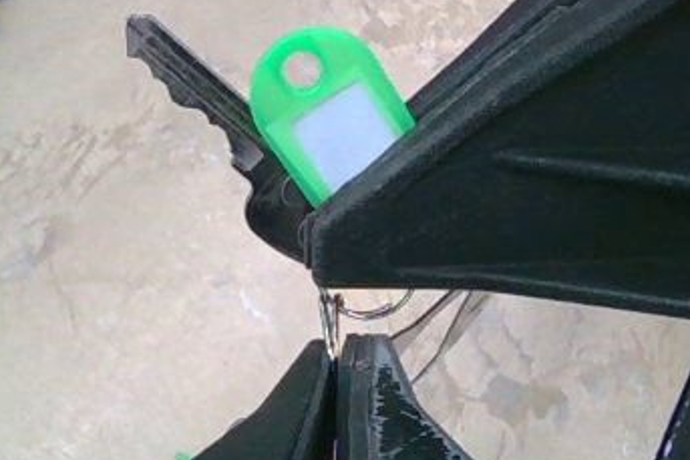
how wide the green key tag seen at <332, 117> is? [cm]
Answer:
Around 2.2 centimeters
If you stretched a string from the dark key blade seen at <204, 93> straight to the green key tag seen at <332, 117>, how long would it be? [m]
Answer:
Around 0.021 meters
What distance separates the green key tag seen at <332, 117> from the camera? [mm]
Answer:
Around 141 millimeters
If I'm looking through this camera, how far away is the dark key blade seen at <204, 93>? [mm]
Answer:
Around 141 millimeters
